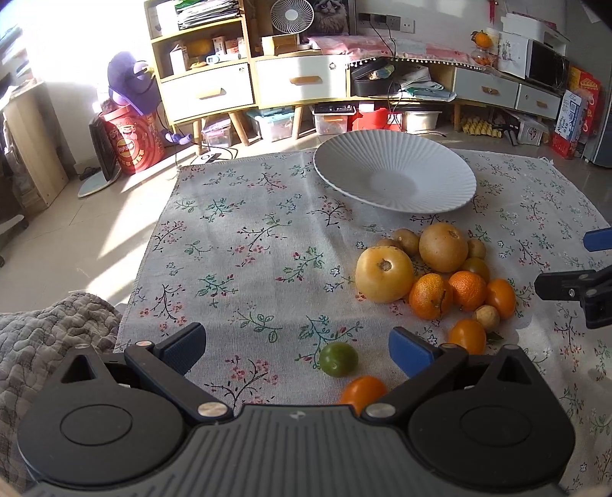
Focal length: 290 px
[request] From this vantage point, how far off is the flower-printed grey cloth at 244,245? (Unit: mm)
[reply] roughly 289 millimeters
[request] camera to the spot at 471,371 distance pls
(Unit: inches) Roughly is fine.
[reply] roughly 3 inches
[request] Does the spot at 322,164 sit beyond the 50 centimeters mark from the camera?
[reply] nope
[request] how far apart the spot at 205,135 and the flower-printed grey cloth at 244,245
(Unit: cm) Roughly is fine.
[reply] roughly 106 centimeters
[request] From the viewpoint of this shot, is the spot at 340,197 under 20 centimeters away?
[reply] nope
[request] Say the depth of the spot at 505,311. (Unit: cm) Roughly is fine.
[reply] roughly 20 centimeters
